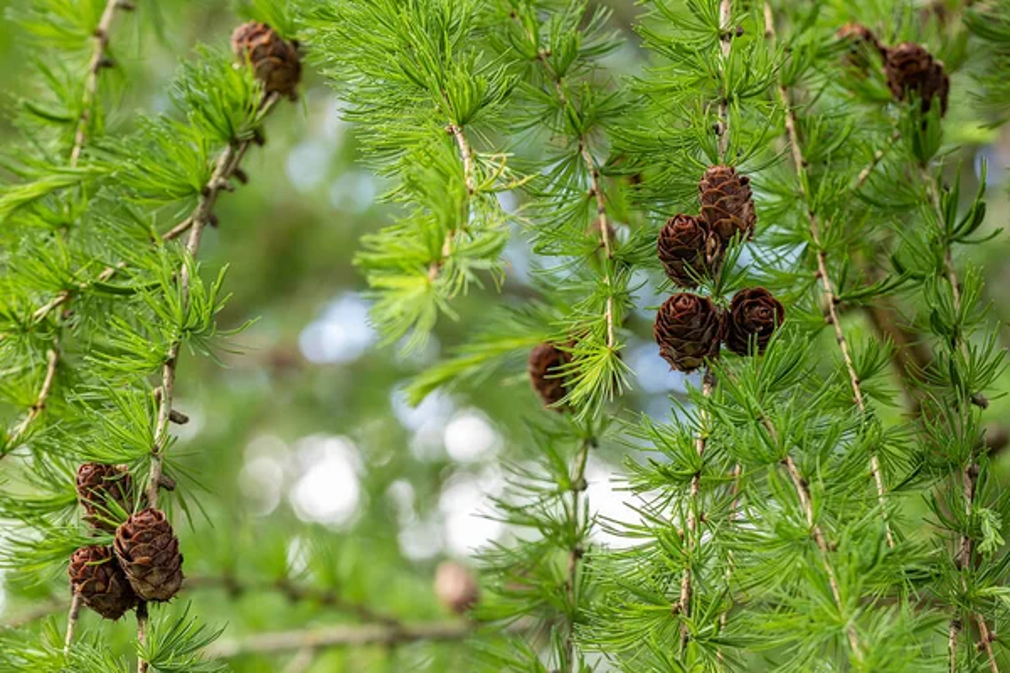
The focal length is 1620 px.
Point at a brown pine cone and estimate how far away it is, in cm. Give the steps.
Pixel: (150, 556)
Edges: (137, 512), (162, 599)
Size in the image = sqrt((162 - 137)**2 + (599 - 512)**2) = 91 px
Physical size ~ 2.8 cm
Depth = focal length * physical size / size in the image = 1620 * 2.8 / 91 = 49.8 cm
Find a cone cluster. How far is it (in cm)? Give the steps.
Pixel: (704, 259)
Edges: (701, 365), (717, 167)
Size in the image = sqrt((717 - 701)**2 + (365 - 167)**2) = 199 px
Physical size ~ 6.1 cm
Depth = focal length * physical size / size in the image = 1620 * 6.1 / 199 = 49.7 cm
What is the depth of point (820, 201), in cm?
55.5
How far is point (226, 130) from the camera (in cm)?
58.1
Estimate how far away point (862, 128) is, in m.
0.607
